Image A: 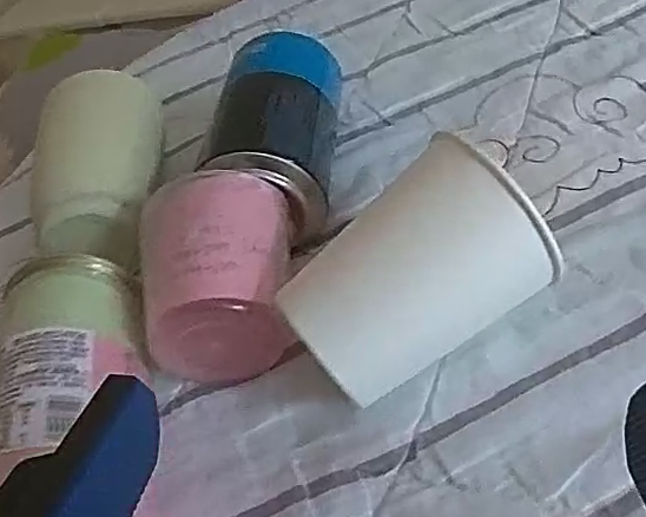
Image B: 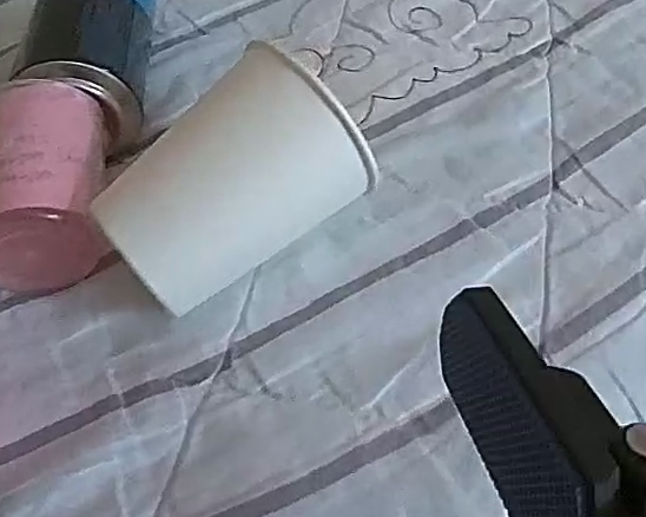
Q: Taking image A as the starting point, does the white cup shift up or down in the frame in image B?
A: up
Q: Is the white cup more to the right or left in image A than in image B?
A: right
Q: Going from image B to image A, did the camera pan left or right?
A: left
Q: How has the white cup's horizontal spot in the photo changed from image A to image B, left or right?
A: left
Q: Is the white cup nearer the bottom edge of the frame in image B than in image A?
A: no
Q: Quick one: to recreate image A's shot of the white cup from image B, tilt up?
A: yes
